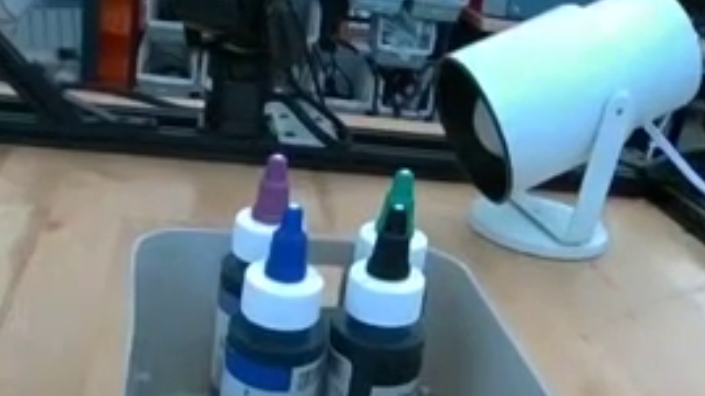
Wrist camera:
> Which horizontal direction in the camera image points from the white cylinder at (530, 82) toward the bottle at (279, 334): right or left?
left
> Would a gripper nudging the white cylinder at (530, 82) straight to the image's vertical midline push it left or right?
left
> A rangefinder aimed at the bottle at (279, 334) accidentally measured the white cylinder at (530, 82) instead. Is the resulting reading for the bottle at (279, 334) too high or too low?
too high
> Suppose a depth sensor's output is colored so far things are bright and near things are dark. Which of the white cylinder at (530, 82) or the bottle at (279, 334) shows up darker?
the bottle
